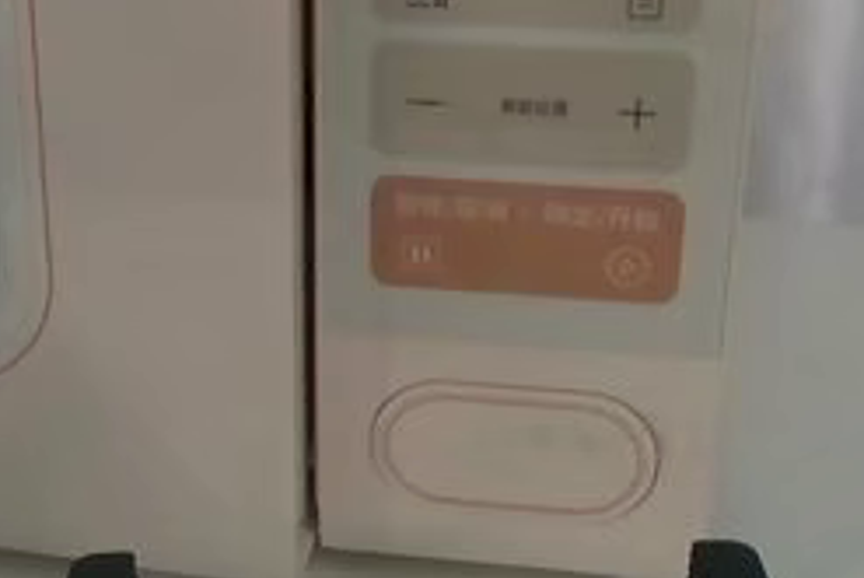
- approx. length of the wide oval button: 6 cm
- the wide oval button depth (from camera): 28 cm
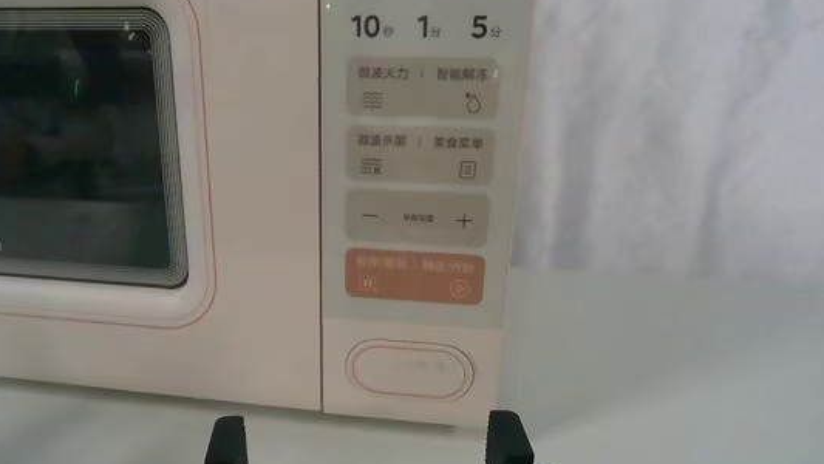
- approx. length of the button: 6 cm
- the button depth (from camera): 28 cm
